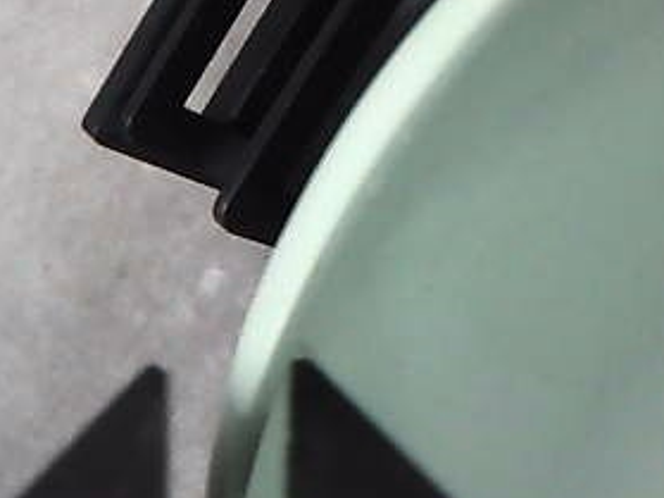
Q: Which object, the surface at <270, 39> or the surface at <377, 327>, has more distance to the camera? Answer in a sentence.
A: Between the surface at <270, 39> and the surface at <377, 327>, the one lying at greater depth is the surface at <270, 39>.
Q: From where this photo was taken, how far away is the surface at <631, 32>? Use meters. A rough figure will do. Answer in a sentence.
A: Along the camera's viewing axis, the surface at <631, 32> is 0.13 m out.
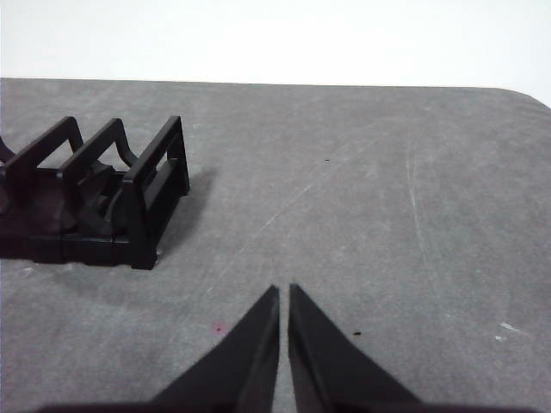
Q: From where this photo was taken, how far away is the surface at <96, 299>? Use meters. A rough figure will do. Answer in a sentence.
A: Along the camera's viewing axis, the surface at <96, 299> is 0.27 m out.
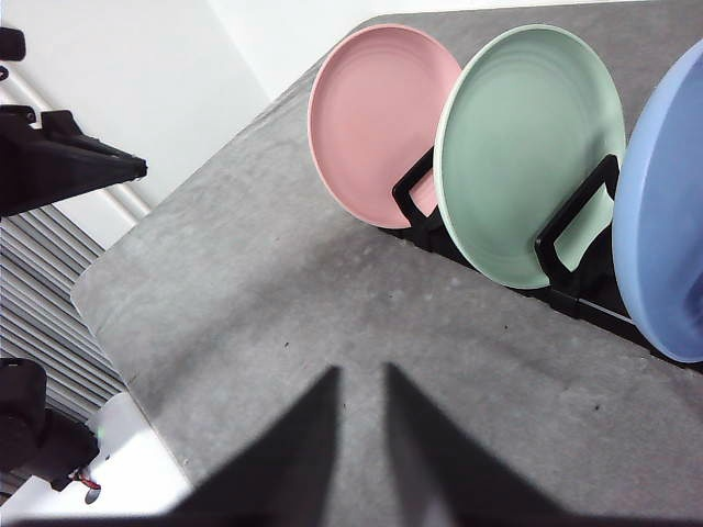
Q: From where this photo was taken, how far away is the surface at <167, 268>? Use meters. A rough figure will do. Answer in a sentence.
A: Along the camera's viewing axis, the surface at <167, 268> is 0.73 m out.
